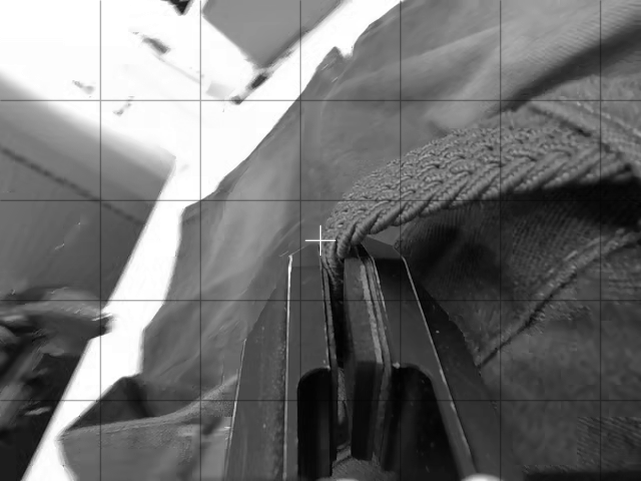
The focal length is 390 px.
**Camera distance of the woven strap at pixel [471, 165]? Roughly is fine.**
The depth is 6cm.

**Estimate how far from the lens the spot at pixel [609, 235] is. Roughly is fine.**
That's 7cm.

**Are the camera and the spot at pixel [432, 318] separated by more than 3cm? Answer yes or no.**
yes

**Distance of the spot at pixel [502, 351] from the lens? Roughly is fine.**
Its depth is about 8cm.

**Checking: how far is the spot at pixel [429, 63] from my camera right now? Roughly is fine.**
Depth: 21cm.

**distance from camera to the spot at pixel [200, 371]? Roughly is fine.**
The camera is 27cm from the spot at pixel [200, 371].

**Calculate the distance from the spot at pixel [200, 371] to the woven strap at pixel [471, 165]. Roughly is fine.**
Somewhere around 25cm.

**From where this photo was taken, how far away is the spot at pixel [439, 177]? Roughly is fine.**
Somewhere near 7cm.

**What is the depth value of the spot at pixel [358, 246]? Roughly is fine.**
8cm, roughly.

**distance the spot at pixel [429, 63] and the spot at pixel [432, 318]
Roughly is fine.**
My estimate is 18cm.

